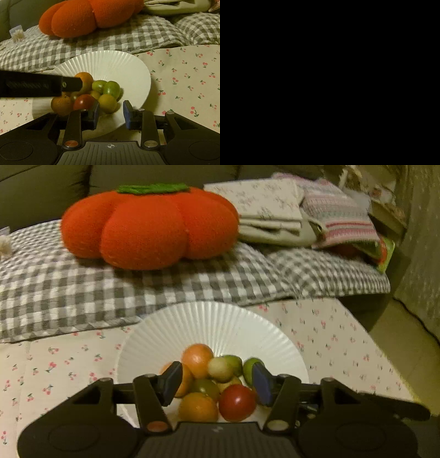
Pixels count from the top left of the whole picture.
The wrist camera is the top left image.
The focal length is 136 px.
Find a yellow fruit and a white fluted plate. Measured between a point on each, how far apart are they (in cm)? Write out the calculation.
Yellow fruit: pixel (107, 103), depth ≈ 18.7 cm
White fluted plate: pixel (126, 62), depth ≈ 26.0 cm
Difference across the image ≈ 7.1 cm
Depth difference = 26.0 − 18.7 = 7.3 cm
Distance = √(difference across the image² + depth difference²) = √(7.1² + 7.3²) = 10.2 cm
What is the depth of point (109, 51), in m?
0.29
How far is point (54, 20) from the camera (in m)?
0.32
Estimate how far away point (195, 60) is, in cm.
25.5
